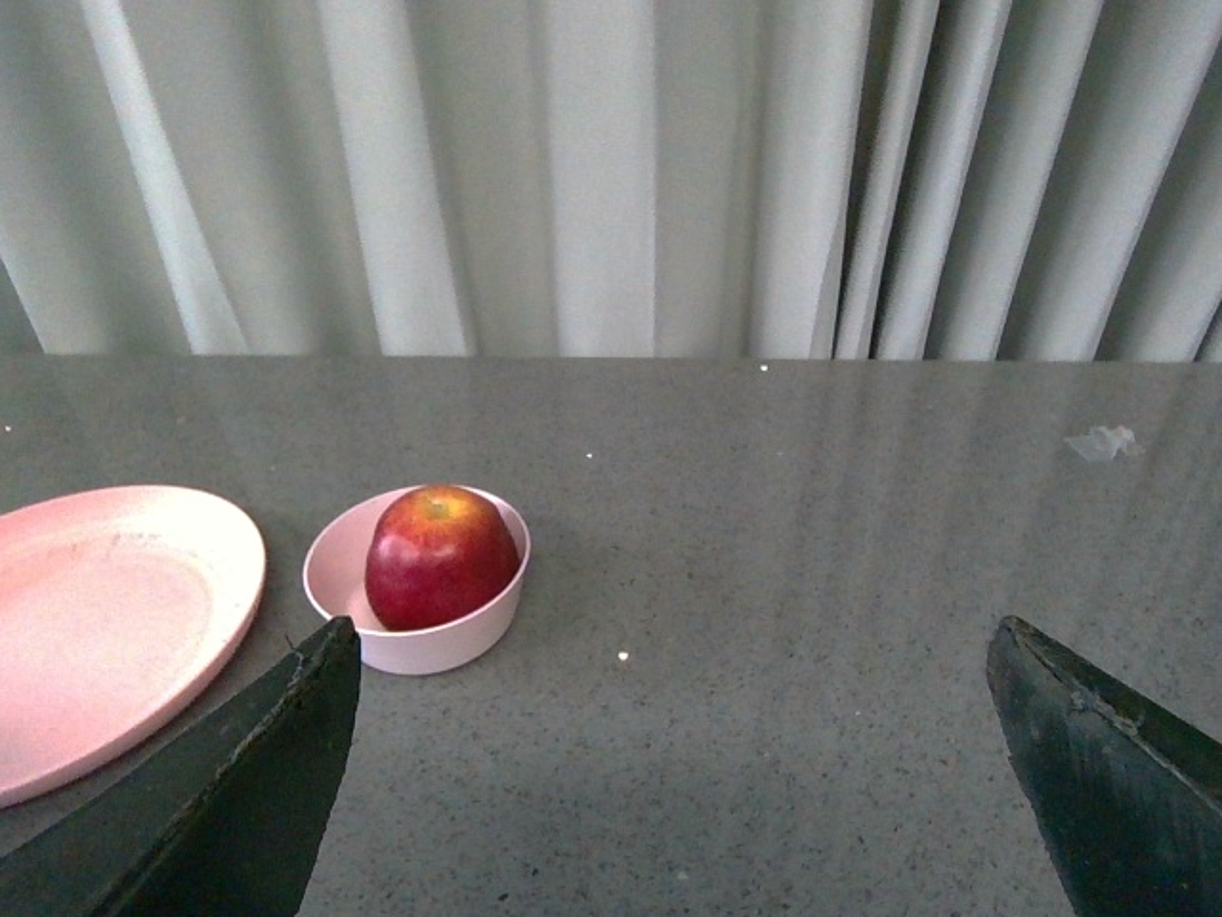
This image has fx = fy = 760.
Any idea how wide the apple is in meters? I'd say 0.078 m.
